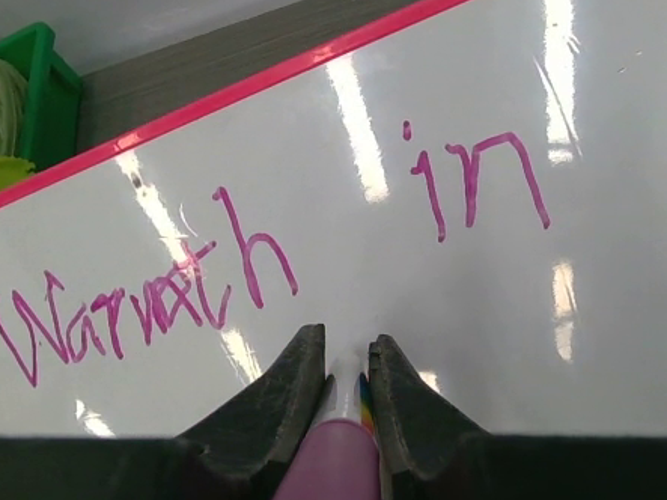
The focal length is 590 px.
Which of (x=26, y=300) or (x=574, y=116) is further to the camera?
(x=26, y=300)

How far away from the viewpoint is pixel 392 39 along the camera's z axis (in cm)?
19.1

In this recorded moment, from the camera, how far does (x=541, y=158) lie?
18.6 centimetres

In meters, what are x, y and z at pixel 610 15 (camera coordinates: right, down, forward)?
(0.083, -0.070, 0.176)

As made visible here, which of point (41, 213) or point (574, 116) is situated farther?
point (41, 213)

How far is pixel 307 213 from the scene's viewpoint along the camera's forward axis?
0.206 meters

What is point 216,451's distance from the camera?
74mm

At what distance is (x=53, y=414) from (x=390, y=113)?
18.0 cm

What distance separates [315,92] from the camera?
0.199m

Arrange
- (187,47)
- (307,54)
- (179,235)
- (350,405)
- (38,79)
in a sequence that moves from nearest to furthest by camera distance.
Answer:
(350,405)
(307,54)
(179,235)
(38,79)
(187,47)

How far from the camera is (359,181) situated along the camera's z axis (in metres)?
0.200

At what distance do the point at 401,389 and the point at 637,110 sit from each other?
12.9cm

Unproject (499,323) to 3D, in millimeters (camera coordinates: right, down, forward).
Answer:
(55, 24, 194)

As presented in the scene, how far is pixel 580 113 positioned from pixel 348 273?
0.090 meters

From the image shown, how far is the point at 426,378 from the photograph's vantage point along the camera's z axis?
202mm

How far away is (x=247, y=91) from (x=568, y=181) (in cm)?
11.0

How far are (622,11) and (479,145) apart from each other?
0.057 metres

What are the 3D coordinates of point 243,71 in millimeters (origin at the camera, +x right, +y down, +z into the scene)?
(-76, -151, 511)

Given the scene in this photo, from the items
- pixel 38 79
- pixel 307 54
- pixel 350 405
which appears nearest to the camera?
pixel 350 405

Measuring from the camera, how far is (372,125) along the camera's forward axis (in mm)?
197

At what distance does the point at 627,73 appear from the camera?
0.580 ft

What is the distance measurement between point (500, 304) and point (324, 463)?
130mm

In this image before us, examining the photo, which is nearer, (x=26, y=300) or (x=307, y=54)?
(x=307, y=54)
